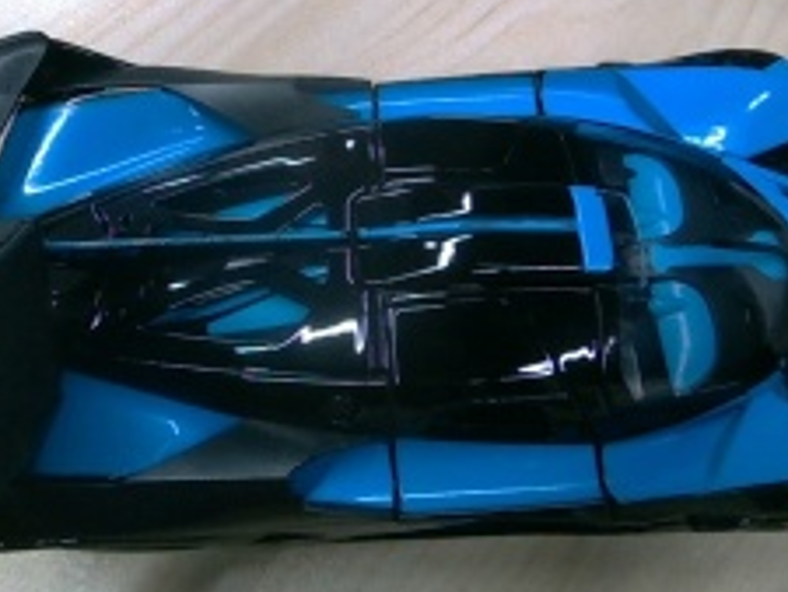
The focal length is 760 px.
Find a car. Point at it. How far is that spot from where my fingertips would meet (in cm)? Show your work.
Where the fingertips would meet: at (412, 247), depth ≈ 11.4 cm
Car: at (422, 285), depth ≈ 9.3 cm
Ahead = object depth - fingertip depth = 9.3 - 11.4 = -2.1 cm
Right of the fingertips ≈ 0.0 cm
Down from the fingertips ≈ 0.3 cm
Straight-line distance = √(ahead² + right² + down²) = √((-2.1)² + 0.0² + 0.3²) = 2.1 cm
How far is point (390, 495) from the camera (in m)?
0.09
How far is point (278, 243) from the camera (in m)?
0.10
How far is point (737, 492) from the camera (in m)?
0.09
